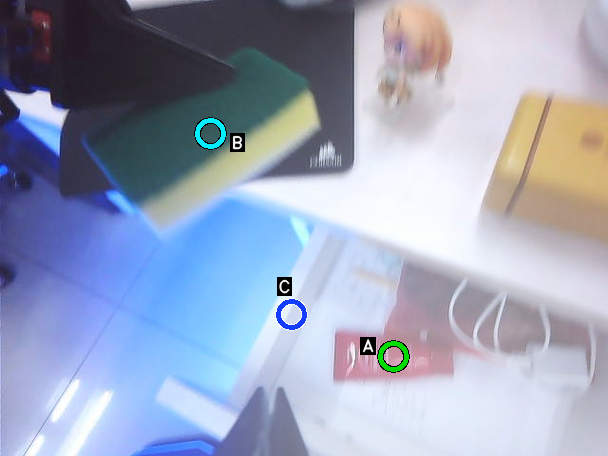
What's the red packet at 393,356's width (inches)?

1.6

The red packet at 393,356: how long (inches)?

4.7

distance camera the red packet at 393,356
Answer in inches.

17.5

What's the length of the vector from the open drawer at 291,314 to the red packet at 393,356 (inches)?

4.5

